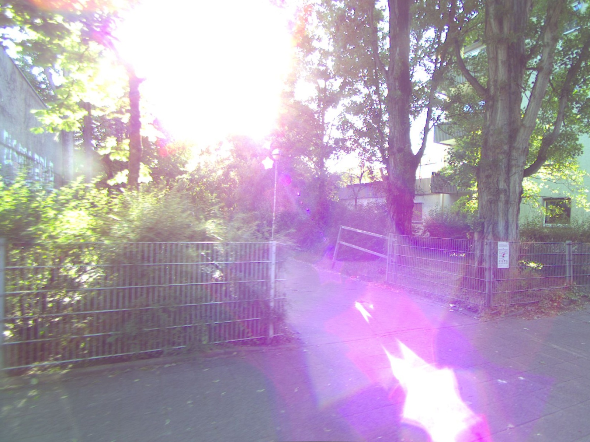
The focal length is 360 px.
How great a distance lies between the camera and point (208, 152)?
30876 mm

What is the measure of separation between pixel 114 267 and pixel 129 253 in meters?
0.17

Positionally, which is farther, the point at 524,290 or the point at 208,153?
the point at 208,153

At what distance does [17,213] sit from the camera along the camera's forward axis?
3.31 metres

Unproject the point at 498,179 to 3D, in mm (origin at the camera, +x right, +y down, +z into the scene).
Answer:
(4211, -824, 7267)

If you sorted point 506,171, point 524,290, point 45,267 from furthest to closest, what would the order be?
point 506,171 → point 524,290 → point 45,267

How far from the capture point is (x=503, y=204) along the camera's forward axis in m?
7.26

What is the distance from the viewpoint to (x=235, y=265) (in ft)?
13.8

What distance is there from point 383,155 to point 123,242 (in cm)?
902

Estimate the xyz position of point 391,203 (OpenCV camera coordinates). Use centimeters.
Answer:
(289, -50, 1069)

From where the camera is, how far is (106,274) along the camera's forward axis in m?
3.79

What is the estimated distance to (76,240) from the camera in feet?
11.1

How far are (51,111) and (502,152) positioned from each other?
974 centimetres

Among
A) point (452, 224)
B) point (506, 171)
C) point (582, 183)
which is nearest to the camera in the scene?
point (506, 171)

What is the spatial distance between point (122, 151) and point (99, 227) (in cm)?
478

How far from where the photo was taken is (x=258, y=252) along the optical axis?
4.17 meters

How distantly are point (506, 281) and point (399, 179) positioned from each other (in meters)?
5.01

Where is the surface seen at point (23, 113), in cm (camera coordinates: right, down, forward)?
(-1519, -579, 2144)

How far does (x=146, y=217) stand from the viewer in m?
4.00

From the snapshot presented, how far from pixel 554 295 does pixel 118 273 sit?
7099 mm

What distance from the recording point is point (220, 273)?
4.35 m

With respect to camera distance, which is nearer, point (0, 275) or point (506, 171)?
point (0, 275)

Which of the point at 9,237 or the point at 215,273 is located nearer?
the point at 9,237
